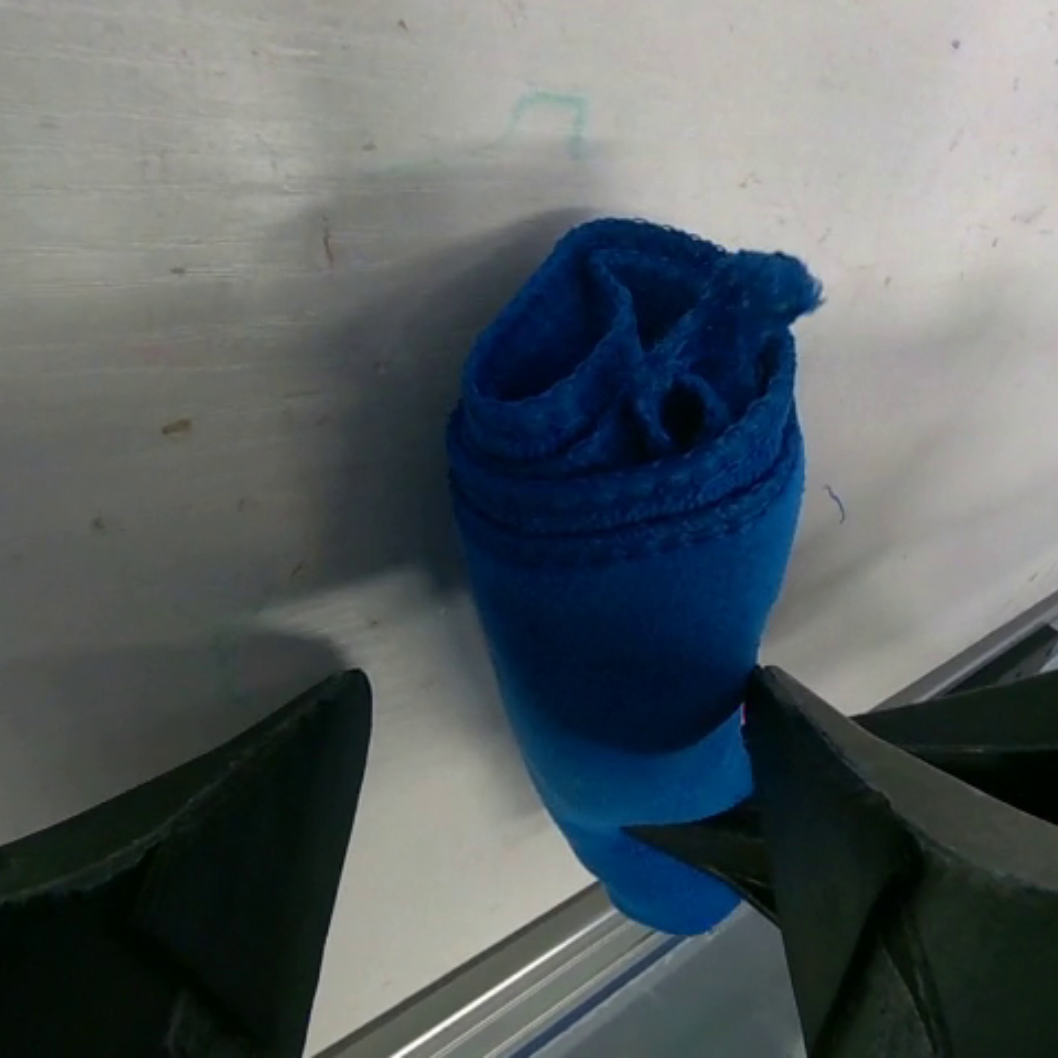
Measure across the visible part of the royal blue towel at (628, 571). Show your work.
True span ≈ 4.6 cm
Edge pixels: (465, 545), (774, 596)
Apparent span = √((774 - 465)² + (596 - 545)²) = 313 px
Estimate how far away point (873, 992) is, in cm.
8.5
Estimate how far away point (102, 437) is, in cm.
10.1
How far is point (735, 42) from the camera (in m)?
0.130
